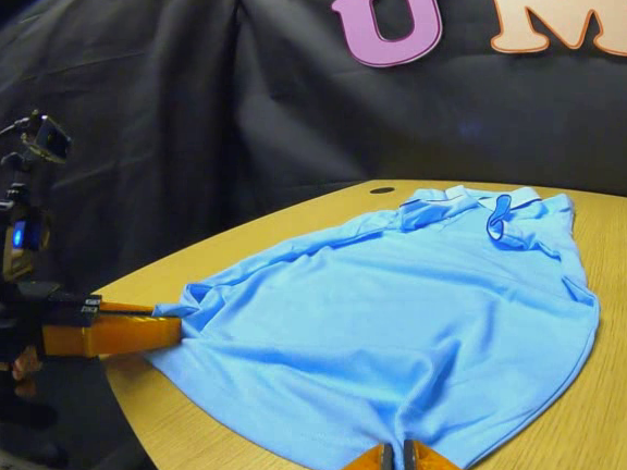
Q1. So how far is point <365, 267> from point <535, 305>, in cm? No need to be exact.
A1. 18 cm

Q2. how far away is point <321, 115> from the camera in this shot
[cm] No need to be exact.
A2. 94 cm

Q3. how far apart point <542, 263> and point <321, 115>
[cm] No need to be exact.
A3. 80 cm

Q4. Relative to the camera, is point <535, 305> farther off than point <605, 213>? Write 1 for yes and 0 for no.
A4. 0

